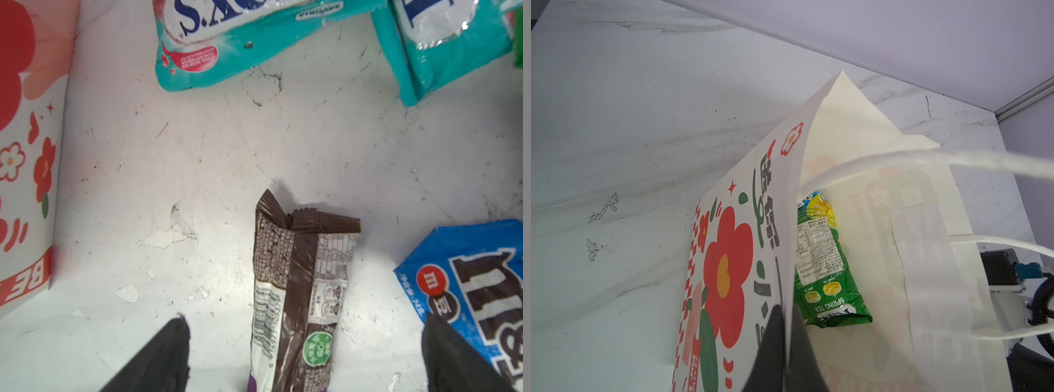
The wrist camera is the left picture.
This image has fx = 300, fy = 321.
[request] What's the straight-line gap from fingertip to the brown bar at (296, 307)? A rough figure will do. Write numbers in words.
[reply] forty-eight millimetres
